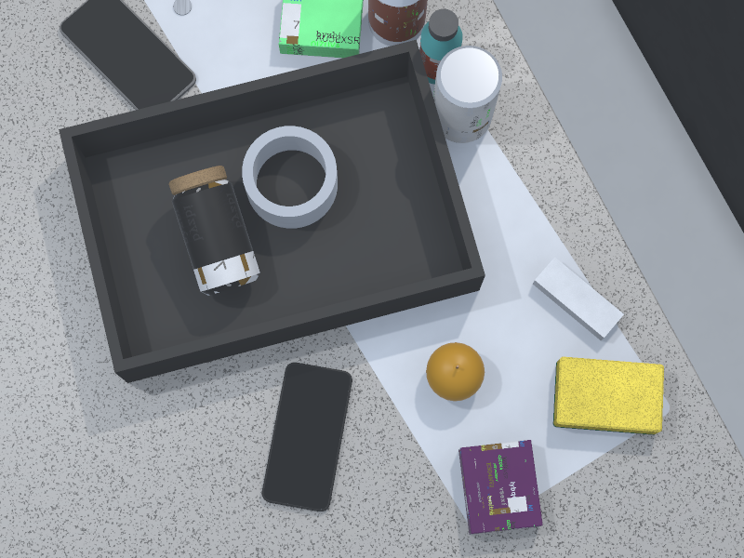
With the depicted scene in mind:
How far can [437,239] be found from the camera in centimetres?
145.5

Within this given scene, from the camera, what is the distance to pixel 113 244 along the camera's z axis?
1452 millimetres

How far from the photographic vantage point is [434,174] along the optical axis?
147.0cm

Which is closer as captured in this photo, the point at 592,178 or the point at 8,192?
the point at 8,192

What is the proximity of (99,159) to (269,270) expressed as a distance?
0.221 meters

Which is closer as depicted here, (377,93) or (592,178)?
(377,93)

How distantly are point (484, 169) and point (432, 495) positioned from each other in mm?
351

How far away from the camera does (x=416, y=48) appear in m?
1.424

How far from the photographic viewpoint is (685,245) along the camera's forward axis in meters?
2.136

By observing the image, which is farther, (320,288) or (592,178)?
(592,178)

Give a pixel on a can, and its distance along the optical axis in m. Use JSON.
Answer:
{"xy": [467, 92], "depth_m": 1.364}

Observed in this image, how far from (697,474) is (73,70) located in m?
0.792

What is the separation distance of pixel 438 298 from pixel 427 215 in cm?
9.4

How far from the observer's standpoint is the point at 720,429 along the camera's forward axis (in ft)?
4.647

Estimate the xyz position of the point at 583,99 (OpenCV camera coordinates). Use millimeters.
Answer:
(337, -285, 2186)

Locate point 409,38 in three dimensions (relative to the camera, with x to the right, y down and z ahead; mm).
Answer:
(41, -261, 1488)

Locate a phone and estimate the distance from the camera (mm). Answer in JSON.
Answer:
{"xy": [307, 437], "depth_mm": 1405}

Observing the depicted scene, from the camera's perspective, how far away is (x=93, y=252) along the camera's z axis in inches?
54.19

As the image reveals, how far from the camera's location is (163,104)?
1.410m
